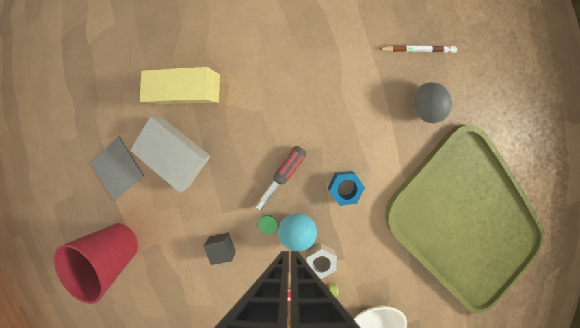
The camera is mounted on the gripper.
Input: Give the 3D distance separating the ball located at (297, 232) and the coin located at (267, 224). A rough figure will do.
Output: Approx. 5 cm
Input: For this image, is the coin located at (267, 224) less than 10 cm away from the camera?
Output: No
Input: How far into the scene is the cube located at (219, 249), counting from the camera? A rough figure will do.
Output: Approx. 29 cm
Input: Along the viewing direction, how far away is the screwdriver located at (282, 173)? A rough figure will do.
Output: Approx. 29 cm
